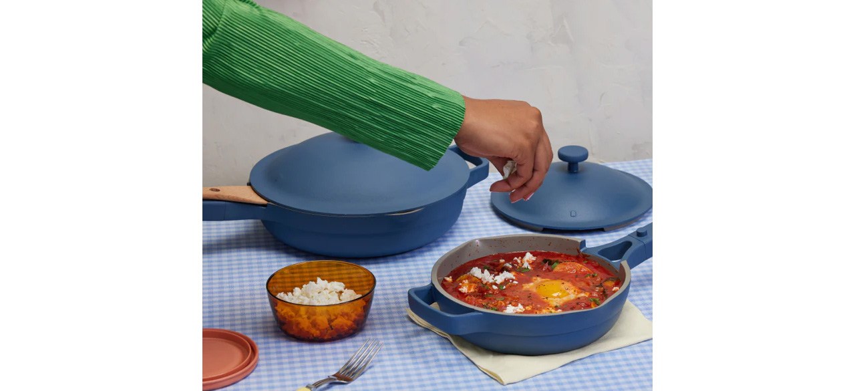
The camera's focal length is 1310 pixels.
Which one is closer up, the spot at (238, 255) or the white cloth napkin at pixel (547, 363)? the white cloth napkin at pixel (547, 363)
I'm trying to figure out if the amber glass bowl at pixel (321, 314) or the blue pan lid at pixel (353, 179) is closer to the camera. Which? the amber glass bowl
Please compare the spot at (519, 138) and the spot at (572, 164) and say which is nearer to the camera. the spot at (519, 138)
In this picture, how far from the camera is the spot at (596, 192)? about 1.76m
